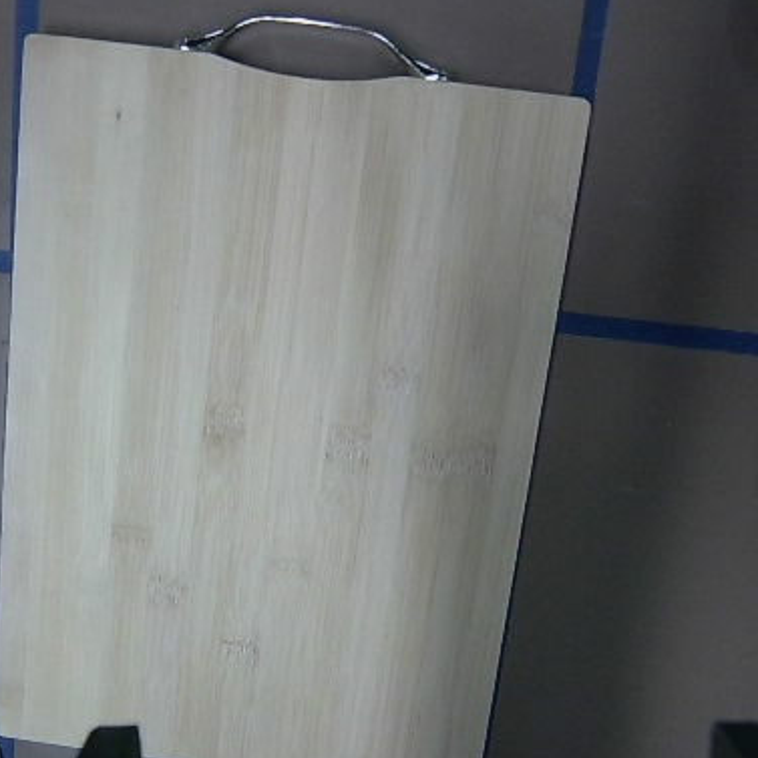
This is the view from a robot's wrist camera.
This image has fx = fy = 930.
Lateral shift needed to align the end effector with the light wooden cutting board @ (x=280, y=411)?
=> left 4.4 cm
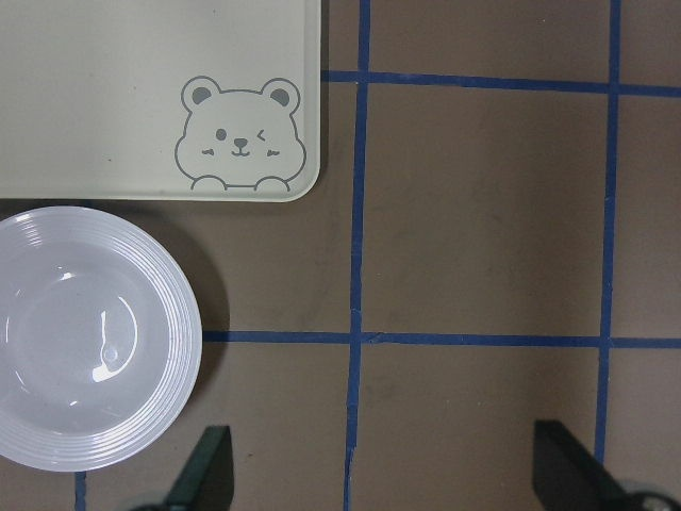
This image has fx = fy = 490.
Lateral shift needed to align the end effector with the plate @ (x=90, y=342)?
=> left 23.7 cm
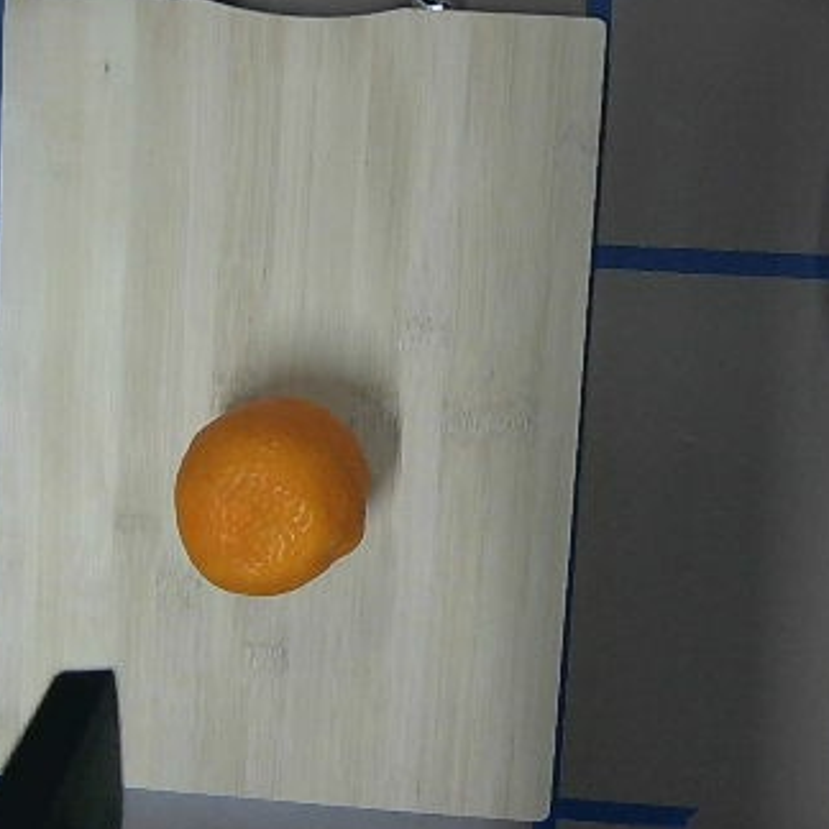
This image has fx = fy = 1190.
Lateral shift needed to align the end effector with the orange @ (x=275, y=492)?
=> left 5.1 cm
